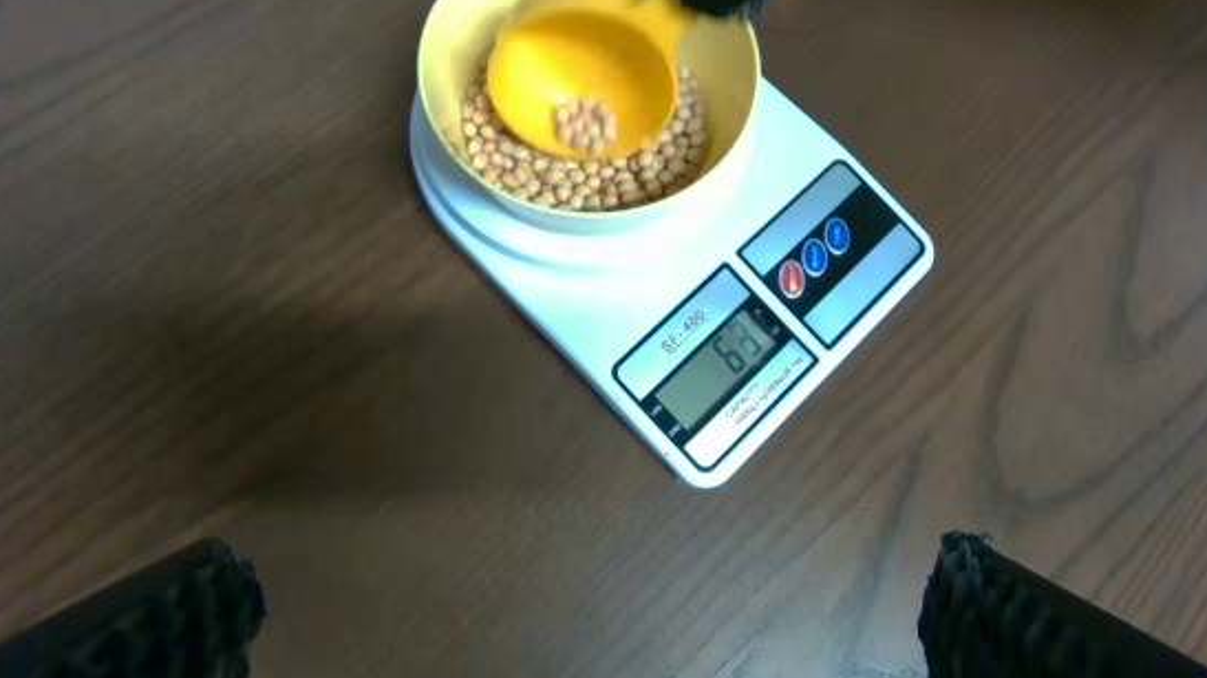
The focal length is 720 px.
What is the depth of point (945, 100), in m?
0.349
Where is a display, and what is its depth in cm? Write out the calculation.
Position in the image: (740, 345)
Edge pixels: (671, 412), (760, 326)
Size in pixels = √((760 − 671)² + (412 − 326)²) = 124 px
Physical size ≈ 5.1 cm
Depth = focal length × physical size ÷ size in pixels = 720 × 5.1 ÷ 124 = 29.6 cm
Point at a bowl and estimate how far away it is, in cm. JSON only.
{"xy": [482, 14], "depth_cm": 27.7}
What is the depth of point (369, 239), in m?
0.313
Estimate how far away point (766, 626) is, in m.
0.272
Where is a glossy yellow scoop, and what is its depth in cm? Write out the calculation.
Position in the image: (588, 38)
Edge pixels: (490, 56), (676, 74)
Size in pixels = √((676 − 490)² + (74 − 56)²) = 187 px
Physical size ≈ 6.5 cm
Depth = focal length × physical size ÷ size in pixels = 720 × 6.5 ÷ 187 = 25.0 cm
